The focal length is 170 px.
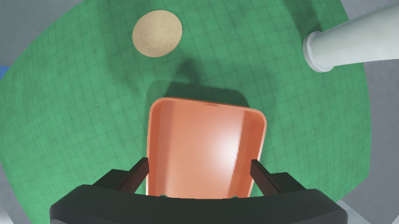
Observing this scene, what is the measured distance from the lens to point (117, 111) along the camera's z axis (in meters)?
0.298

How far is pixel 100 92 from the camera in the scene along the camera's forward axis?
293 millimetres

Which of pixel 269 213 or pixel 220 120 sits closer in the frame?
pixel 269 213

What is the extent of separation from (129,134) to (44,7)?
1957 mm

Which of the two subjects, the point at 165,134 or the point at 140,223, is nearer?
the point at 140,223

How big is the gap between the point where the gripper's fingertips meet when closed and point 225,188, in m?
0.200

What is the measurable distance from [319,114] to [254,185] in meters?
0.210

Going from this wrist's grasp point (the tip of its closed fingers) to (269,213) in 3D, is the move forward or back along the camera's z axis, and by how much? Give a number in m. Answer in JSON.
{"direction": "back", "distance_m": 0.100}

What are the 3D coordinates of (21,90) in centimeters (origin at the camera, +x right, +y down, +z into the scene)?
(-52.3, -6.3, 28.7)

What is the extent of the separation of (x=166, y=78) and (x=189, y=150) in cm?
13.8

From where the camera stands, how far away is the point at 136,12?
27.7cm

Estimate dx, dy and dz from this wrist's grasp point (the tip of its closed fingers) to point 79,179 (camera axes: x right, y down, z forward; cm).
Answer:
(-29.9, 11.7, 16.3)

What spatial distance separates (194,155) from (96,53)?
0.287 m

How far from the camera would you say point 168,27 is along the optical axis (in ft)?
0.912

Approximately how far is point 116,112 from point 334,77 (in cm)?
48.2

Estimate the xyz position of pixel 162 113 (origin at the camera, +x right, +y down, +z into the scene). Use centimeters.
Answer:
(-6.6, 0.3, 29.6)

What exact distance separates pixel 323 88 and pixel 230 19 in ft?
0.818

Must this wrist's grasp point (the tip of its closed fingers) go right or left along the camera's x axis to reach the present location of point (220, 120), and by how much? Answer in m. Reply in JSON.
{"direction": "right", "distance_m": 0.037}

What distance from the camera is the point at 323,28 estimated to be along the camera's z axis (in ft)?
0.923

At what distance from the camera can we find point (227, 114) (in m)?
0.297

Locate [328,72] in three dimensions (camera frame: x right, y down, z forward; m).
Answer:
(0.293, -0.088, 0.293)

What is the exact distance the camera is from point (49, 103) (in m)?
0.293

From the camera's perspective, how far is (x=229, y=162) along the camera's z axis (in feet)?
1.010

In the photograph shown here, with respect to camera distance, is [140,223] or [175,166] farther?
[175,166]

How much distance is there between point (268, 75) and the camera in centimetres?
29.3
